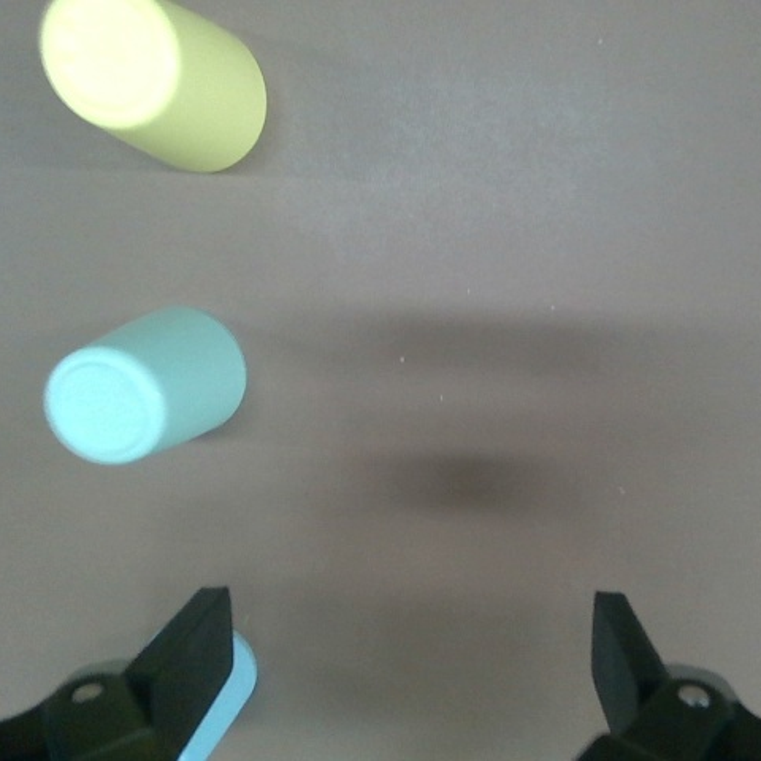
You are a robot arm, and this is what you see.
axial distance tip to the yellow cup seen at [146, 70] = 104mm
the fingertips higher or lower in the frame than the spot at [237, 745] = higher
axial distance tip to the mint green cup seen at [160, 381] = 131mm
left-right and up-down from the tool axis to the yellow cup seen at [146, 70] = left by 114mm; up by 175mm
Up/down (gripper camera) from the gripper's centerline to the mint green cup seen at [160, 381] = up
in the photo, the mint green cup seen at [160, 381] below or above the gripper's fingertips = above
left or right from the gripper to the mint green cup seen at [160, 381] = left
